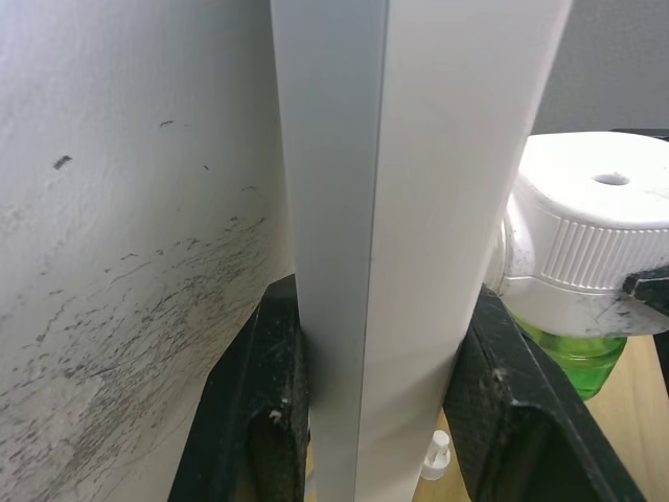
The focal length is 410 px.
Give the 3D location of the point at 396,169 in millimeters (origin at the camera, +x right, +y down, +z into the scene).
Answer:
(8, -10, 50)

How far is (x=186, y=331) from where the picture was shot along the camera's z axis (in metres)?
0.097

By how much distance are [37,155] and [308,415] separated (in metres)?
0.060

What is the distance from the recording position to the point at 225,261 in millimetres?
96

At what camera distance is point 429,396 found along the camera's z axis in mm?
74

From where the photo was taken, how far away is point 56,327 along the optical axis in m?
0.069

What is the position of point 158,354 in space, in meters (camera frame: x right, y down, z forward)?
(-0.039, 0.023, 0.093)

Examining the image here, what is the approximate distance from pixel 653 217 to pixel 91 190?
107 mm

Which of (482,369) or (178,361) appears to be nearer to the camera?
(482,369)

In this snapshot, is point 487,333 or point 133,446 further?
point 133,446

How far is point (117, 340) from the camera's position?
0.266 ft

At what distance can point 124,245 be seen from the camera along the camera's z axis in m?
0.071

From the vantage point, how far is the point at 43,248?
0.061 metres

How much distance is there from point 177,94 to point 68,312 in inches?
1.60

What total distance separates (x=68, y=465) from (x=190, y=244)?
0.180ft

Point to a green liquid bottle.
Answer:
(570,357)

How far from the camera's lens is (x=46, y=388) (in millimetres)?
74

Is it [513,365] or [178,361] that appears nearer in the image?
[513,365]
